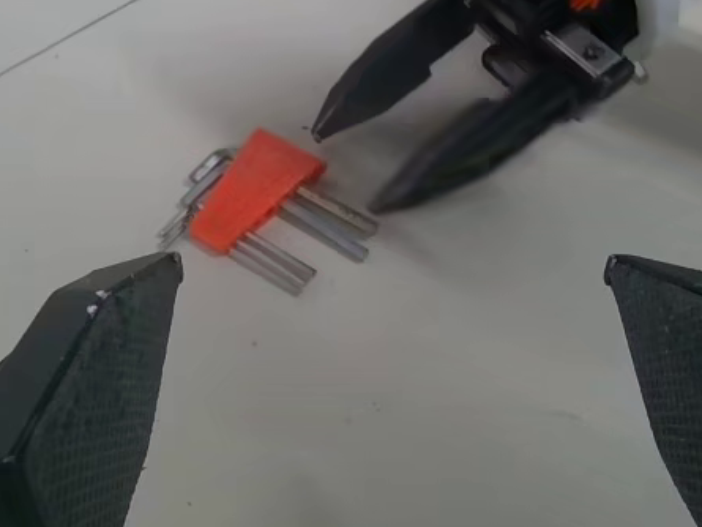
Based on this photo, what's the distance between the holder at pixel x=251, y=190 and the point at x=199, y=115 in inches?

around 1.8 inches

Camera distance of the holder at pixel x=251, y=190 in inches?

around 8.4 inches

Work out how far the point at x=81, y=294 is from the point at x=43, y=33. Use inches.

around 9.2 inches

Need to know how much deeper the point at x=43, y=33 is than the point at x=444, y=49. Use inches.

around 1.4 inches

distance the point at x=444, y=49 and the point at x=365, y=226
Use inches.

around 2.9 inches

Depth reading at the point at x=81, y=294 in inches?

around 2.9 inches

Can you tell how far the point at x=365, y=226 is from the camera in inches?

around 8.2 inches

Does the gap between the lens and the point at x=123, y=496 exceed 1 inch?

yes

